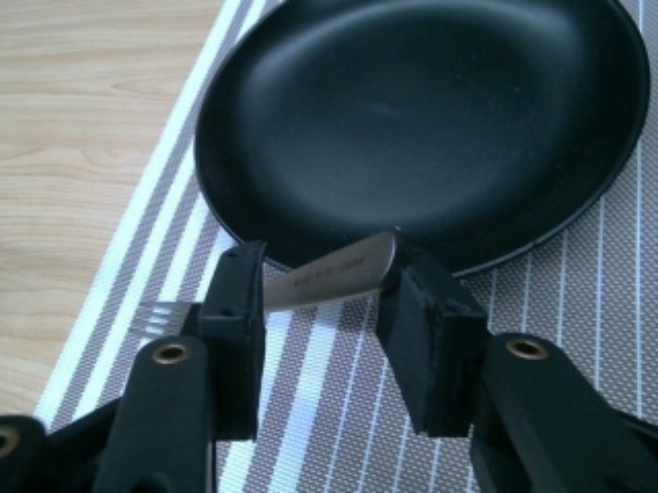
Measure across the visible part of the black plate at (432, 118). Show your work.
Physical span ≈ 20.2 cm
Edges: (196, 137), (638, 137)
Span in the image = 638 - 196 = 442 px
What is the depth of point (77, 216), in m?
0.292
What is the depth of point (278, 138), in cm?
25.2
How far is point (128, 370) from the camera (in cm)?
23.0
